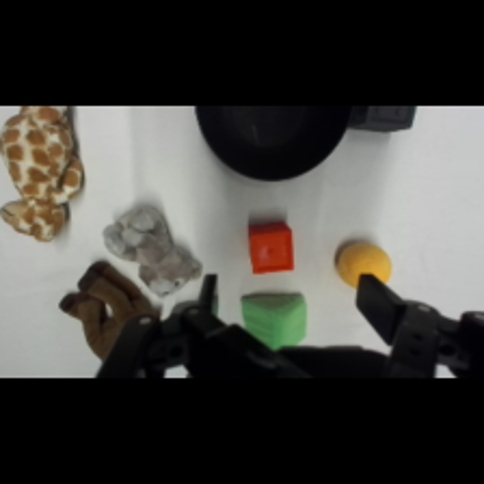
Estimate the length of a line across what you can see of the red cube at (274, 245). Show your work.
Real size ≈ 5.5 cm
Edge pixels: (249, 248), (290, 244)
Size in the image = √((290 - 249)² + (248 - 244)²) = 41 px
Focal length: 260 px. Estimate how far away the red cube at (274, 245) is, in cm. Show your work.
Depth = focal length · real size / size in the image = 260 · 5.5 / 41 = 34.9 cm
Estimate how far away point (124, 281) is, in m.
0.405
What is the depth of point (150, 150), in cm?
36.3
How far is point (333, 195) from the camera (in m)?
0.384
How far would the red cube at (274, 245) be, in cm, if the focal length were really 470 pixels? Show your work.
Depth = focal length · real size / size in the image = 470 · 5.5 / 41 = 63.0 cm
